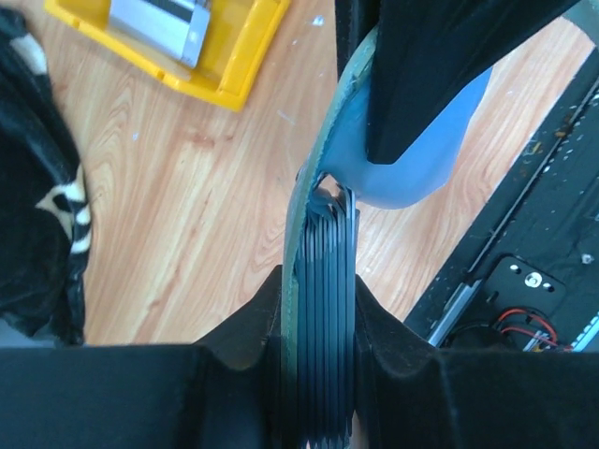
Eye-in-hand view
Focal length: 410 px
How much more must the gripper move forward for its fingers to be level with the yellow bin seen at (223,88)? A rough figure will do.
The remaining forward travel before the fingers are even with the yellow bin seen at (223,88) is 25 centimetres.
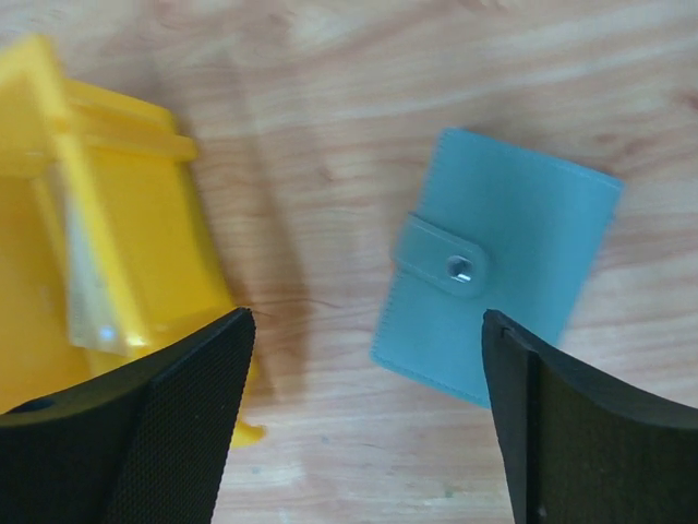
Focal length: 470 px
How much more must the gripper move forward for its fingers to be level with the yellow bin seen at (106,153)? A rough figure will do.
The remaining forward travel before the fingers are even with the yellow bin seen at (106,153) is 7 centimetres.
